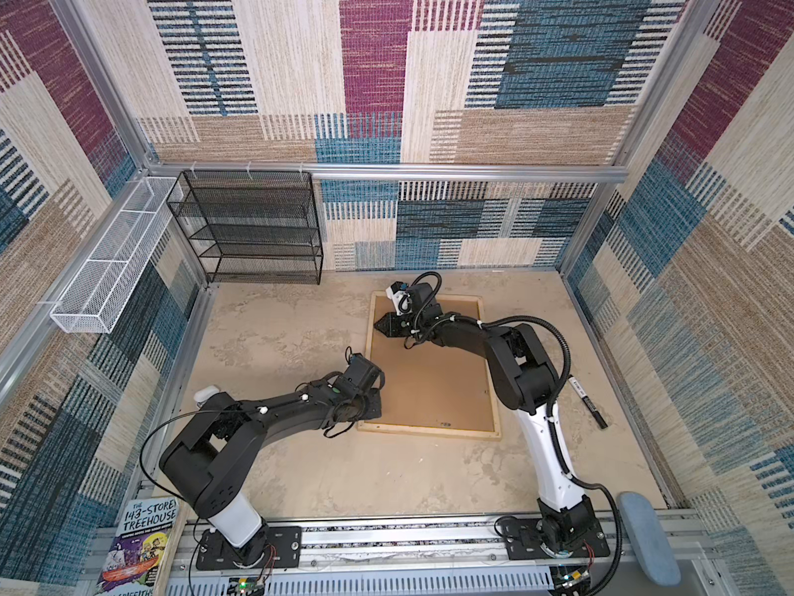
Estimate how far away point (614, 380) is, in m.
1.035
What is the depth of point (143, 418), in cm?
93.7
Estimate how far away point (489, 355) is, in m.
0.652
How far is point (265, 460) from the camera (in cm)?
86.3
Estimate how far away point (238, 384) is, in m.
0.986
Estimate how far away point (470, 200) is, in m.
1.086
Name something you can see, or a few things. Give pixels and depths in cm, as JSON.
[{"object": "white wire mesh basket", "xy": [139, 224], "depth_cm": 87.3}, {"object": "black wire mesh shelf", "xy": [242, 226], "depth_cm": 112.4}, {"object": "grey blue padded object", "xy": [639, 518], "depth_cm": 75.6}]
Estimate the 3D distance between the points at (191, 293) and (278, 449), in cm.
61.8
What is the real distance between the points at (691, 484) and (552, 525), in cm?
39.1
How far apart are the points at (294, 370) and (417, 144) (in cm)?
66.5
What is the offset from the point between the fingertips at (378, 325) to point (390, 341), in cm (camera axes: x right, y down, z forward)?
3.0, 4.1, -8.1
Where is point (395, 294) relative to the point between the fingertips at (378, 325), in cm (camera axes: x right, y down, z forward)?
4.4, -8.5, -6.5
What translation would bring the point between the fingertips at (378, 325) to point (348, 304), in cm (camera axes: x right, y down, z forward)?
-9.1, -6.1, 8.1
